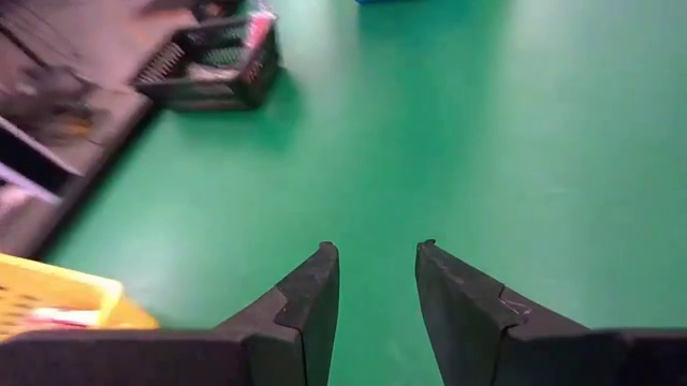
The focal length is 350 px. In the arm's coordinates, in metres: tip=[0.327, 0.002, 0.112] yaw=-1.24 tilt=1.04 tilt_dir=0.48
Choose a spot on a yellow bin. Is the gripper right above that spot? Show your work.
Yellow bin: at (39, 284)
Where the gripper would land: (417, 353)
Gap right in the image ≈ -0.270 m
Gap up in the image ≈ 0.057 m
Image right, in the arm's axes = (cos(yaw), sin(yaw)) = (cos(-1.24), sin(-1.24)) = (0.325, -0.946)
Image up, in the arm's axes = (-sin(yaw), cos(yaw)) = (0.946, 0.325)
Move = gap right × image right + gap up × image up = -0.270 × (0.325, -0.946) + 0.057 × (0.946, 0.325) = (-0.034, 0.274) m
Target = tip + move = (0.327, 0.002) + (-0.034, 0.274) = (0.293, 0.276) m
Length of the move = √((-0.034)² + 0.274²) = 0.276 m
Lined up (within 0.02 m)? 0.276 ≥ 0.02, so no
